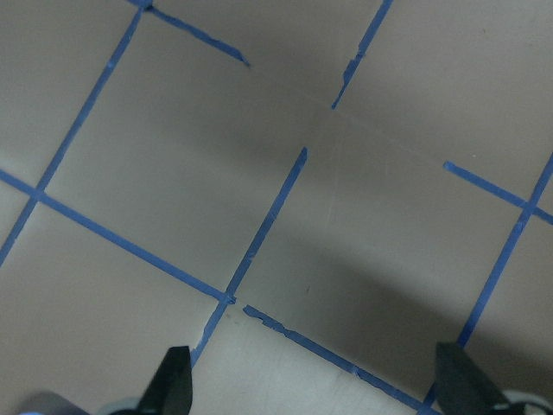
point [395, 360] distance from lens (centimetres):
42
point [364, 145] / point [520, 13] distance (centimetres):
23
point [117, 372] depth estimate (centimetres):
43
